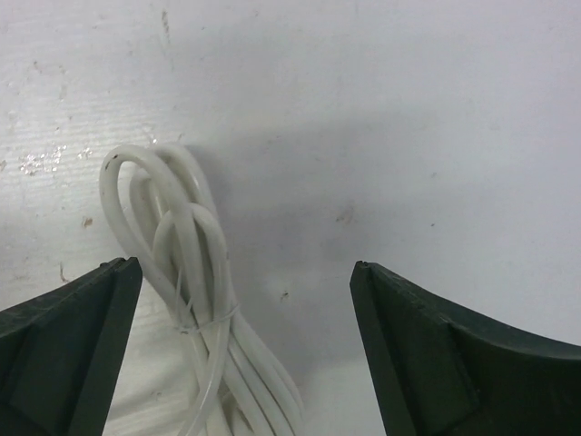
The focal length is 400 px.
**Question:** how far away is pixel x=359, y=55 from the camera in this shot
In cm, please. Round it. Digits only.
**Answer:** 20

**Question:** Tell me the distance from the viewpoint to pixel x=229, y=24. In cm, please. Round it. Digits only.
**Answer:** 18

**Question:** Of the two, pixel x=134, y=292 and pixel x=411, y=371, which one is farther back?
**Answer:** pixel x=134, y=292

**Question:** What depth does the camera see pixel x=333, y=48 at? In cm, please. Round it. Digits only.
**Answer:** 20

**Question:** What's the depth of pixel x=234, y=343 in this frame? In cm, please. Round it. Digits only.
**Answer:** 19

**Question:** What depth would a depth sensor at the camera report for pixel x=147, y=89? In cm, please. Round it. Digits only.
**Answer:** 18

